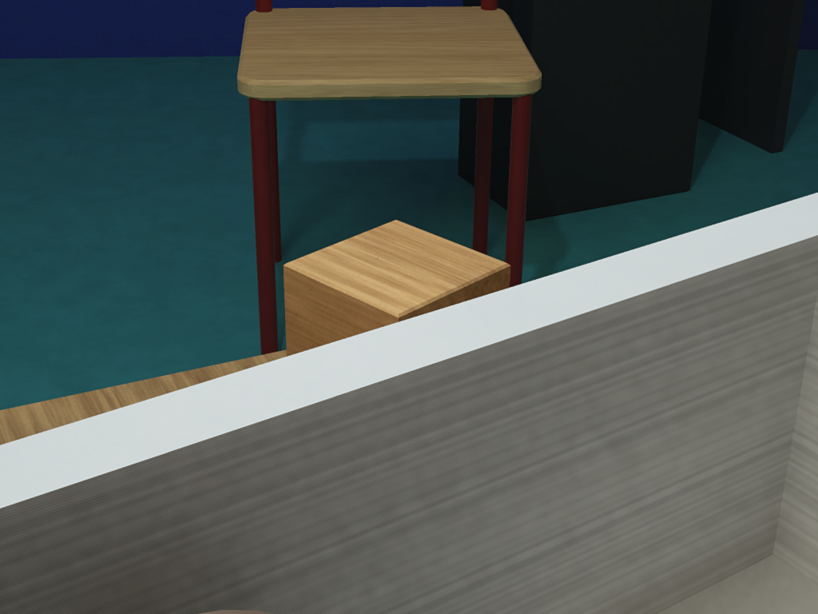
Of point (422, 510) and point (129, 96), the camera is closer to point (422, 510).
Of point (543, 559) and point (92, 412), the camera is closer to point (543, 559).
Of point (237, 276) and point (278, 445), the camera is closer to point (278, 445).
Point (632, 243) lies at roughly 245 centimeters from the camera.
